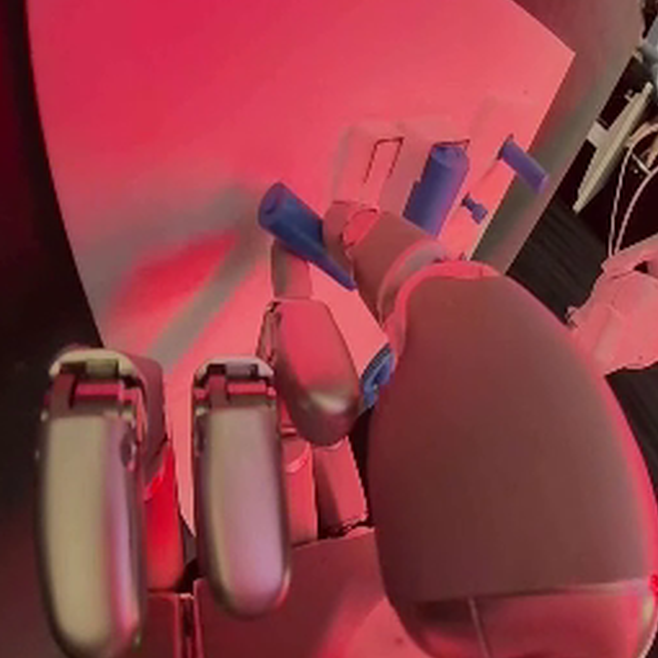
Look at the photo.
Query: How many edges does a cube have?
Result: A cube has twelve edges.
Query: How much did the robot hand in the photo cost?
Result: The photo can't show what the robot hand cost.
Query: Let me know the depth of the peg at (295,225).
Result: From the lens, the peg at (295,225) is about 126mm away.
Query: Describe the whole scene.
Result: A robot hand with metallic and grey fingers reaches over a pale board lit by strong red light. Several blue pieces, some of them cylindrical, are on or near the board. The surroundings are dark, with some pale equipment and a cable at the right.
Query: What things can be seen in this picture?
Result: There are robot fingers, a pale board under red light, several blue pieces, pale equipment at the right and a cable.
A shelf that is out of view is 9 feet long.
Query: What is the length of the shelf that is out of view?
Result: The shelf is 9 feet long.
